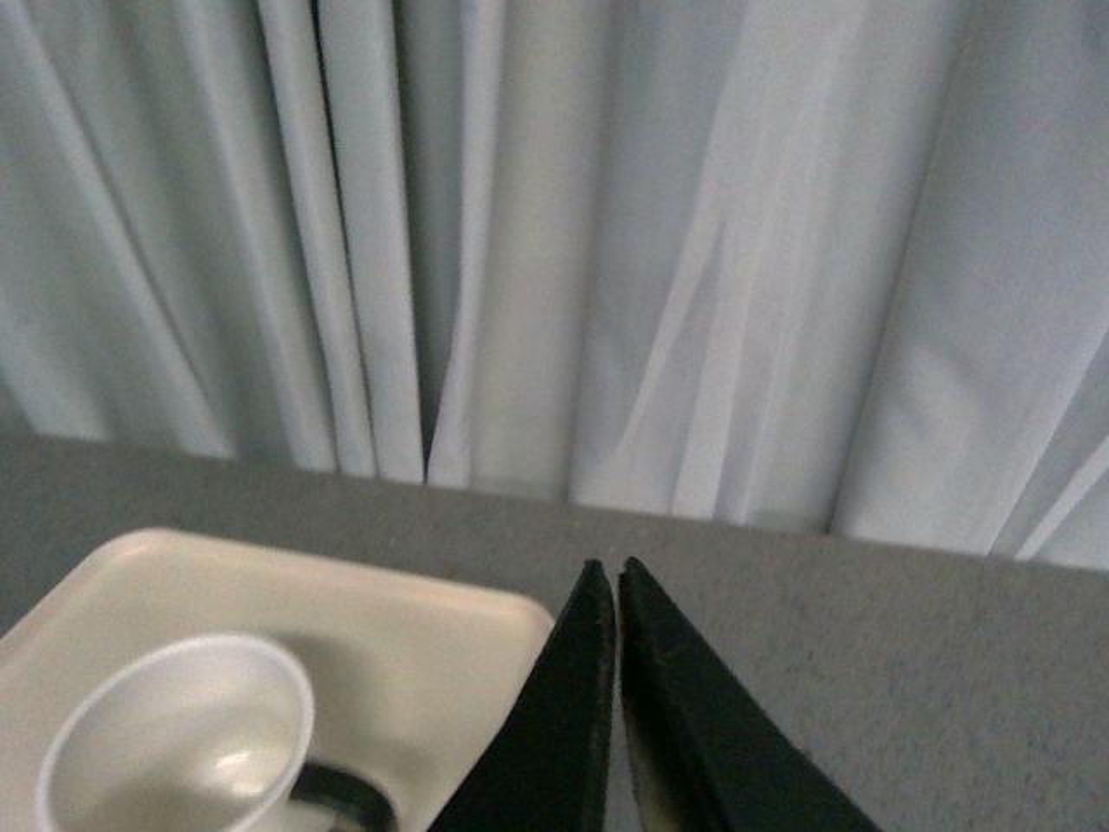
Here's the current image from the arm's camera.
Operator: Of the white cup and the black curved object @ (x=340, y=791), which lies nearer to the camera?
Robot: the black curved object
